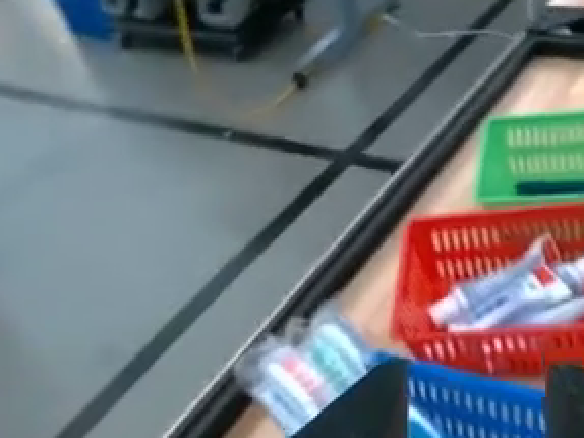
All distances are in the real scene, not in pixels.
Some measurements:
distance from the spot at (574, 45) to the spot at (123, 251) is roughly 1.79 m
The spot at (379, 388) and the spot at (574, 45) differ in depth, and the closer of them is the spot at (379, 388).
Looking through the camera, the spot at (60, 60) is about 3.76 m away.
From the lens, the spot at (509, 235) is about 0.45 m away.
The spot at (387, 13) appears at a camera distance of 3.18 m.
